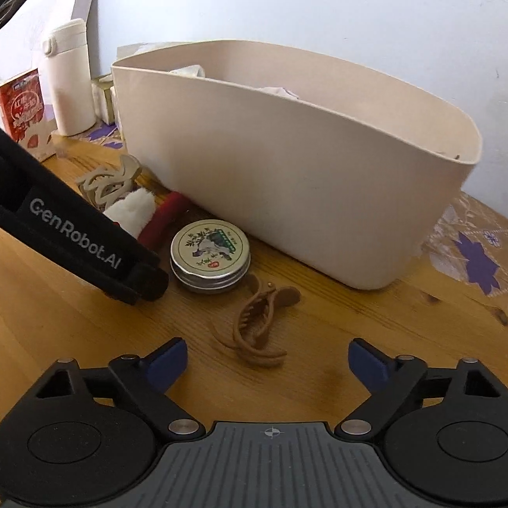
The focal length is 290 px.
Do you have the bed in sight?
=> No.
